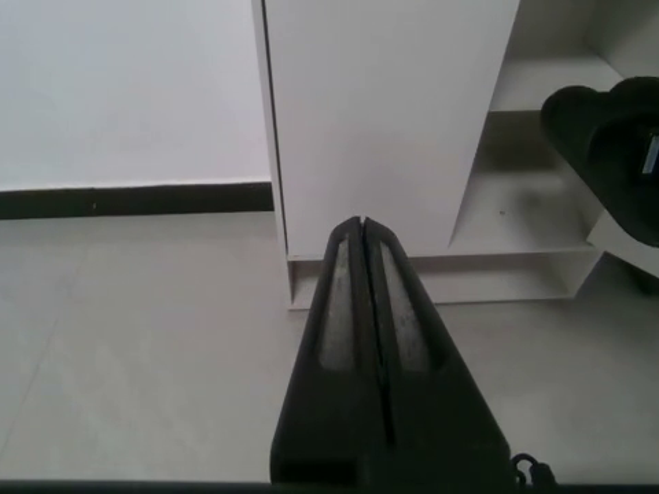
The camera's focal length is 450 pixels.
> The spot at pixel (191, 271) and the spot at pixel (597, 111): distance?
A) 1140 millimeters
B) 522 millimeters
B
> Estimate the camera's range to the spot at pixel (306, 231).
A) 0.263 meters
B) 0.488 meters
B
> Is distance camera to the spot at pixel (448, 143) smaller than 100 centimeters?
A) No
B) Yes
B
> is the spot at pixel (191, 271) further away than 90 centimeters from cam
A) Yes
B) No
B
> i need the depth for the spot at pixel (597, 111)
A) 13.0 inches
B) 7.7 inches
A
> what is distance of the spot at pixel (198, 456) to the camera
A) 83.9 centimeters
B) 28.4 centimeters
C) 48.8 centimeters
C
